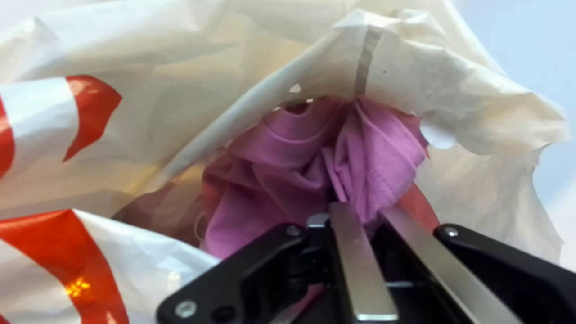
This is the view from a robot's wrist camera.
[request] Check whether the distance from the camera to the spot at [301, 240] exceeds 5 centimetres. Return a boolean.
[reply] True
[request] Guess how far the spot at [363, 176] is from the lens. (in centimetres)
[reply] 13.6 centimetres.
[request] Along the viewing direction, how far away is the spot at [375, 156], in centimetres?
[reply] 13.3 centimetres.
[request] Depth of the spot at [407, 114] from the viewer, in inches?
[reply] 5.7 inches.
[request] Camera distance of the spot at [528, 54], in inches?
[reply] 10.7 inches.
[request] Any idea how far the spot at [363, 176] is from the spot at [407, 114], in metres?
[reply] 0.035 metres.
